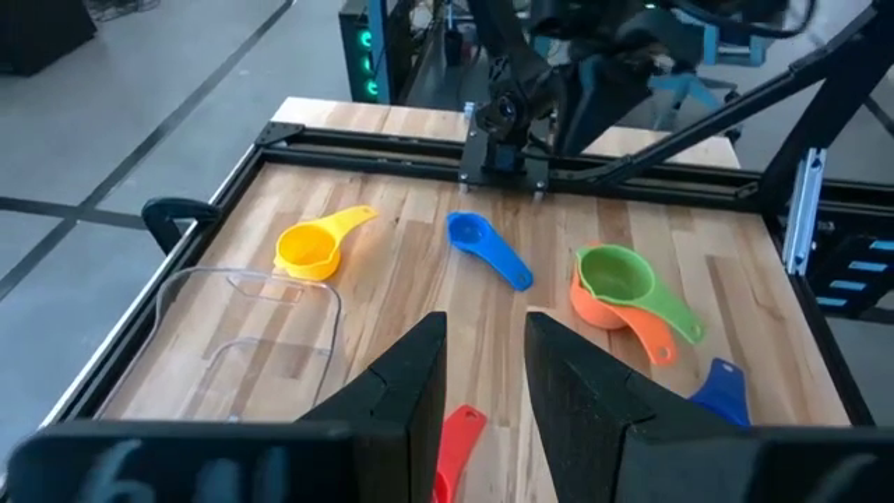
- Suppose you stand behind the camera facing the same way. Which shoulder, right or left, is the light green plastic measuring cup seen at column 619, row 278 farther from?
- Left.
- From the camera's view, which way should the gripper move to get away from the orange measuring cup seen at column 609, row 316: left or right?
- Left.
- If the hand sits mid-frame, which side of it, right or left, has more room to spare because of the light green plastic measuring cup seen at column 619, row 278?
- Left.
